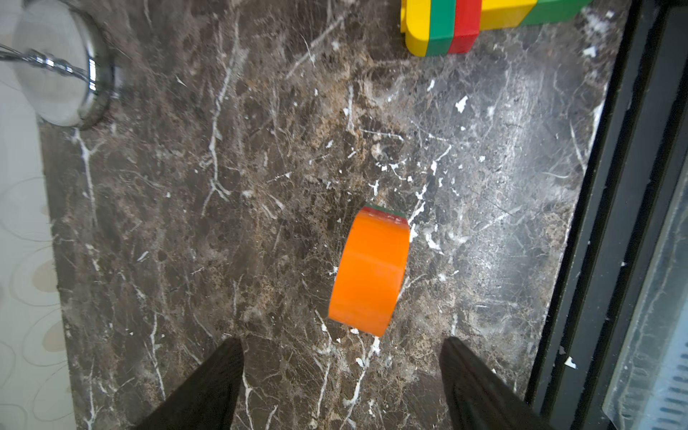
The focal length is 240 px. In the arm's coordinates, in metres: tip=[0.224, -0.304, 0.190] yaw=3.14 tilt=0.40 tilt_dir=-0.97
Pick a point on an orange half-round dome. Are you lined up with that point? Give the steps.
Orange half-round dome: at (367, 268)
Where the gripper would land: (354, 312)
Gap right in the picture ≈ 0.007 m
Gap up in the picture ≈ 0.022 m
Picture right, in the arm's axes = (cos(yaw), sin(yaw)) = (cos(3.14), sin(3.14)) = (-1.000, 0.002)
Picture up, in the arm's axes = (-sin(yaw), cos(yaw)) = (-0.002, -1.000)
Move = gap right × picture right + gap up × picture up = 0.007 × (-1.000, 0.002) + 0.022 × (-0.002, -1.000) = (-0.007, -0.022) m
New position = tip + move = (0.224, -0.304) + (-0.007, -0.022) = (0.217, -0.326) m
Distance to move = √((-0.007)² + (-0.022)²) = 0.023 m
Lined up (within 0.02 m)? 0.023 ≥ 0.02, so no
